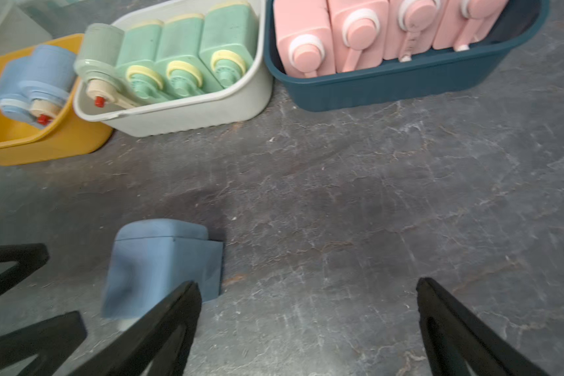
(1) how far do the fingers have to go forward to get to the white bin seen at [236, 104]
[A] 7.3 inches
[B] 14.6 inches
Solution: [A]
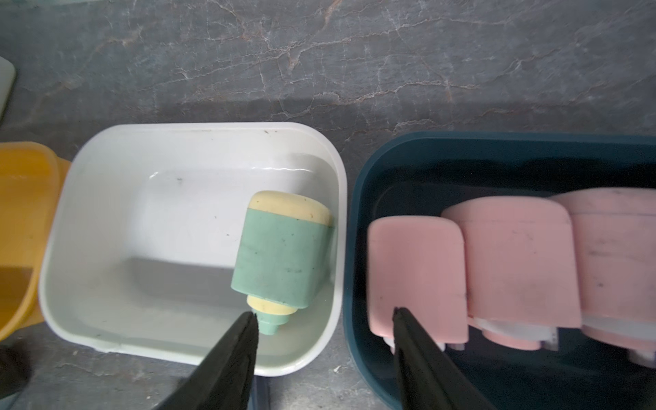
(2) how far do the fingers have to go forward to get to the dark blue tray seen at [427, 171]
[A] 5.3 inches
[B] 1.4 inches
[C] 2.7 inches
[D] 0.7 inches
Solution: [A]
